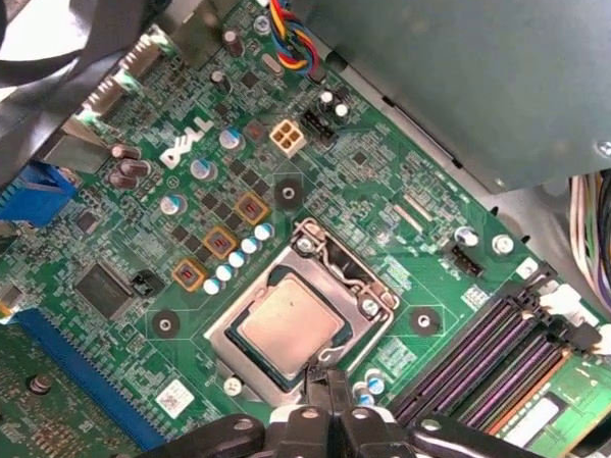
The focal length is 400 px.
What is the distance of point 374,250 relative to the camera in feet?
0.532

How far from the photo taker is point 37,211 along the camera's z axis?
0.520 ft

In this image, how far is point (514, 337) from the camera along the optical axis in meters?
0.152

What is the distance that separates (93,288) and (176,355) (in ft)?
0.146

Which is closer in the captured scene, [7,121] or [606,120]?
[606,120]

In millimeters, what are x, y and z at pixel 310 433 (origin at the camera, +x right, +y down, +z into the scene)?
(1, 49, 96)

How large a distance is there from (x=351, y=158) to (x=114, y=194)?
0.099 metres

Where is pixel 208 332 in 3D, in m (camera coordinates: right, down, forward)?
(-0.039, 0.041, 0.162)

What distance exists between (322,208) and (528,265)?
84 mm

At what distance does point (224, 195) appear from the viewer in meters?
0.165

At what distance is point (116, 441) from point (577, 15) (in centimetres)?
18.4

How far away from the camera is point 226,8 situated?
0.162 m

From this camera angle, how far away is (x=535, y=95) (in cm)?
9.7

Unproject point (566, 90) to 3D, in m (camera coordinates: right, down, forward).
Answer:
(0.057, -0.031, 0.088)

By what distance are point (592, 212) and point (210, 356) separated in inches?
6.11

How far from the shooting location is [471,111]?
0.415 feet

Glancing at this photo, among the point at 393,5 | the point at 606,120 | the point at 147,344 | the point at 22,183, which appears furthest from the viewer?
the point at 147,344

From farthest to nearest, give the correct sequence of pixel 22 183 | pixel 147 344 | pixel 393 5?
pixel 147 344 → pixel 22 183 → pixel 393 5

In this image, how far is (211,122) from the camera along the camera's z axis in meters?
0.166

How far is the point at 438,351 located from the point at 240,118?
4.85 inches

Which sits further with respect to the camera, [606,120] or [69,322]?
[69,322]

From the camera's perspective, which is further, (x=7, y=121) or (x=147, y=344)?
(x=147, y=344)

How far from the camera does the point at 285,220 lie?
163mm
